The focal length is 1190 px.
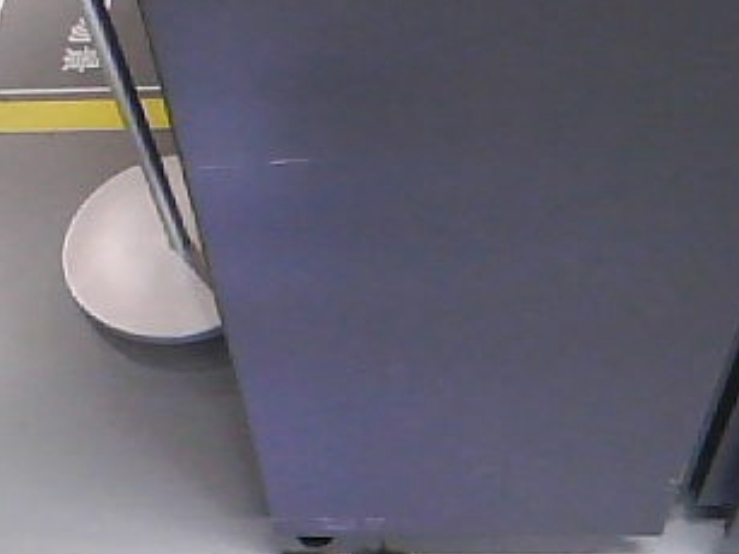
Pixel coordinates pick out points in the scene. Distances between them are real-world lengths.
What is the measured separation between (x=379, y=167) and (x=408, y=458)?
35.6 cm

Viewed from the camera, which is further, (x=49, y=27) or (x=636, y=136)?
(x=49, y=27)

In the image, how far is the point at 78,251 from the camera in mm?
1377

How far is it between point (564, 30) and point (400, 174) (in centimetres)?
14.0

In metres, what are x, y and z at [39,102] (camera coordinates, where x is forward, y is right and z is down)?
(1.573, -0.432, -0.228)

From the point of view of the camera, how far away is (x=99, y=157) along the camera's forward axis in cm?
149.9

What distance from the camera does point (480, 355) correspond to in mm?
880

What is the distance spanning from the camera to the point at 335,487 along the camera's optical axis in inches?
41.27

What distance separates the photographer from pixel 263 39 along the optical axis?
64.9 cm

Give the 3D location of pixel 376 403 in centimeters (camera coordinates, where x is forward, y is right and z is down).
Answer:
(93.6, 0.6, 10.0)

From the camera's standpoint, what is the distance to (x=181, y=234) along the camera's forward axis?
1.357m

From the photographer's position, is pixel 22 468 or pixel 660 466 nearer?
pixel 660 466

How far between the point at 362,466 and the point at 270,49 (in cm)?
46.3

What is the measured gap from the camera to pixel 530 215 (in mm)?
759

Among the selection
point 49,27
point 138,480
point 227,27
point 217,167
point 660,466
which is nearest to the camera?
point 227,27

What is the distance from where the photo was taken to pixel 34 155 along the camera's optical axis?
1.512 m

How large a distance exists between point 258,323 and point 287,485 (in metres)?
0.246

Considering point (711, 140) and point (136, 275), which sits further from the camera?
point (136, 275)

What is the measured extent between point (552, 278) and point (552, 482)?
28.9 cm

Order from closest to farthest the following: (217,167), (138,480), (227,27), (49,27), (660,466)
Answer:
1. (227,27)
2. (217,167)
3. (660,466)
4. (138,480)
5. (49,27)

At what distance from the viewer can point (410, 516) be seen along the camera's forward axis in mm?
1087

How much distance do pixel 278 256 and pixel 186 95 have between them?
0.490 ft

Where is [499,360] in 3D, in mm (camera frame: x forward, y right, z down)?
(885, 97, 62)
